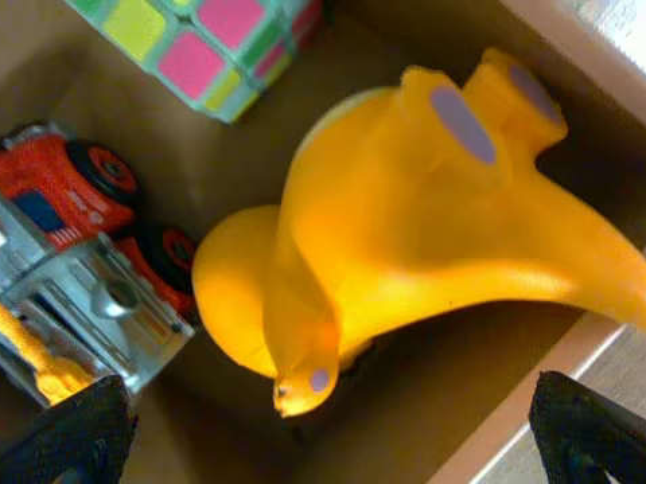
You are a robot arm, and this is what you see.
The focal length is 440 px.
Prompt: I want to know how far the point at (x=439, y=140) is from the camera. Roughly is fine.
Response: Maybe 9cm.

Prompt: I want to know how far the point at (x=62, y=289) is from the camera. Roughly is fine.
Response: Maybe 14cm.

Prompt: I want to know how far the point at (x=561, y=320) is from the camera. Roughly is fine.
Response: Maybe 10cm.

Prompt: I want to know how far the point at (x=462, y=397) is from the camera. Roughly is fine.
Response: Maybe 12cm.

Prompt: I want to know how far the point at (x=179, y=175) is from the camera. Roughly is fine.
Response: Maybe 20cm.

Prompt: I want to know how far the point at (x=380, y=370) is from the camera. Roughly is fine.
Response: Maybe 20cm.

